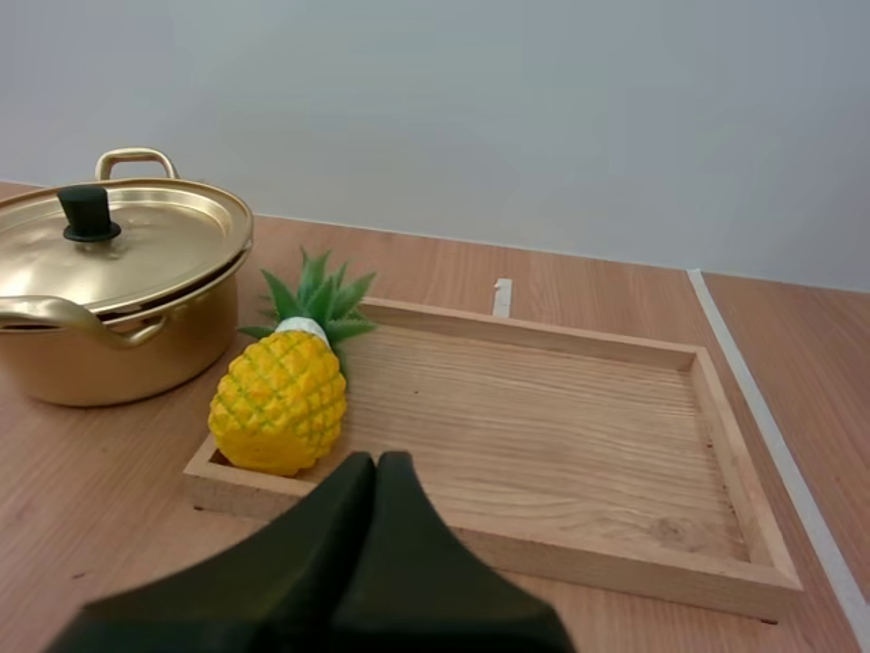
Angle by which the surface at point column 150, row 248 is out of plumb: 83°
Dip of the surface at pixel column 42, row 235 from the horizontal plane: 10°
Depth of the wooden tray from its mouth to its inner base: 1.6 cm
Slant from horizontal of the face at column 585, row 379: 1°
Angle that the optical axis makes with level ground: 36°
